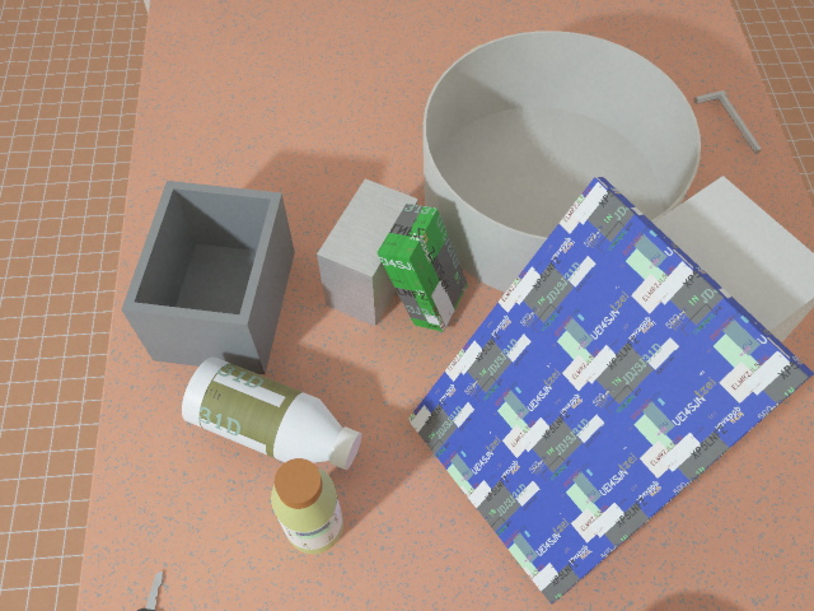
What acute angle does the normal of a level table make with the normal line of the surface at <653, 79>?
89 degrees
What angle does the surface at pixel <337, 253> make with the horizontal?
1 degree
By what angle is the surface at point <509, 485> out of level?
53 degrees
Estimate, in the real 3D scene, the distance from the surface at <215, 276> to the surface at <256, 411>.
164 mm
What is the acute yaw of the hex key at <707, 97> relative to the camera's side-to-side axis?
73 degrees
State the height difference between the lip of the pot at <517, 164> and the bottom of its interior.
94 mm
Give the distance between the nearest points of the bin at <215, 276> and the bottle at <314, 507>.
113 mm
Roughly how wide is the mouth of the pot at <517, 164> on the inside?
230 mm
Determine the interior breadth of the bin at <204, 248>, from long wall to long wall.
82 mm
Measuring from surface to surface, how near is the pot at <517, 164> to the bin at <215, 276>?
125 mm
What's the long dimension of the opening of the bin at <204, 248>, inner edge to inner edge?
109 mm
